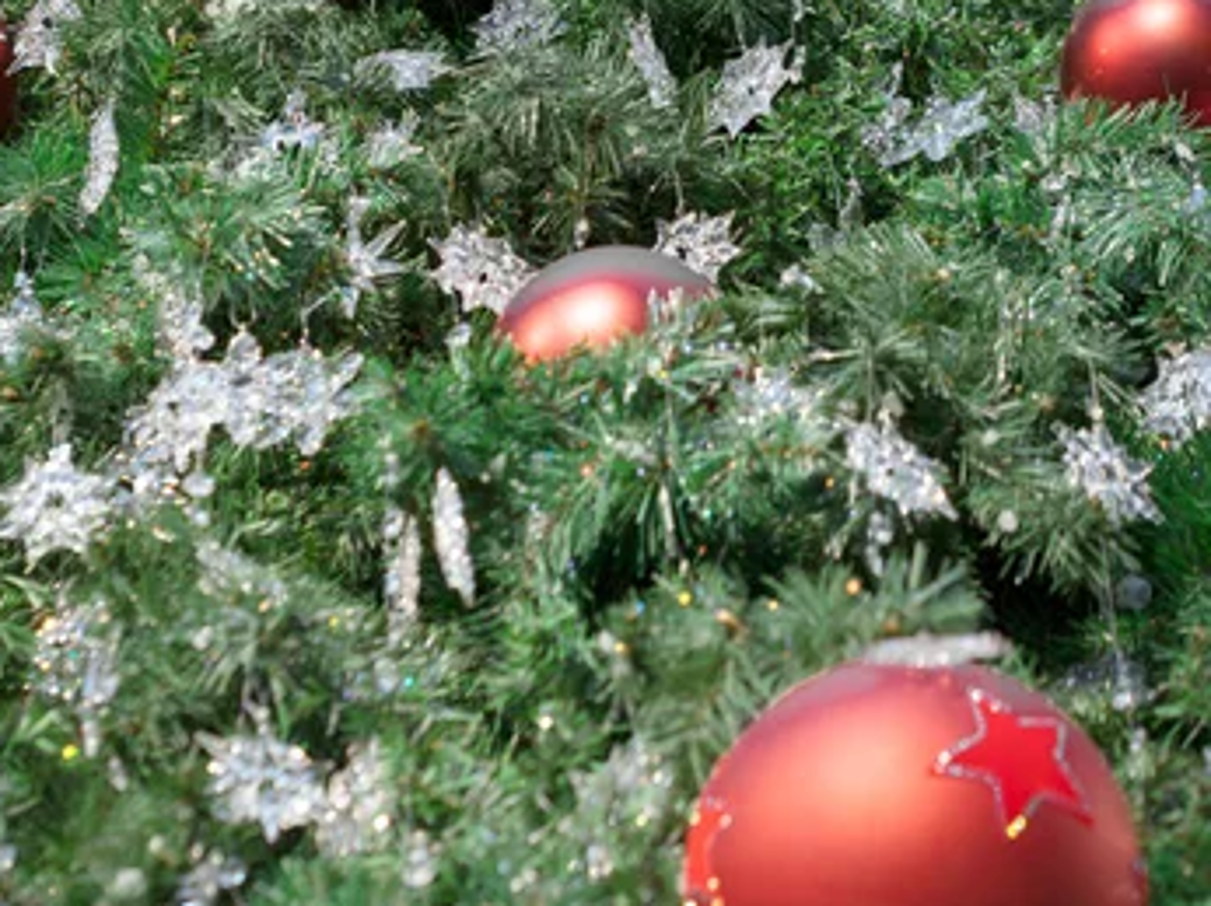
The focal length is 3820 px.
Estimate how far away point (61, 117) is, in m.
2.151
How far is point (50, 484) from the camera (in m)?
1.862
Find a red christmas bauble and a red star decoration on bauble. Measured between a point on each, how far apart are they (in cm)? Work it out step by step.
Red christmas bauble: pixel (915, 858), depth ≈ 159.3 cm
Red star decoration on bauble: pixel (1016, 764), depth ≈ 161.9 cm
Gap in the image plane ≈ 5.7 cm
Depth gap = 161.9 - 159.3 = 2.6 cm
Distance = sqrt(gap in the image plane^2 + depth gap^2) = sqrt(5.7^2 + 2.6^2) = 6.3 cm
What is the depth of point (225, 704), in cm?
177.7
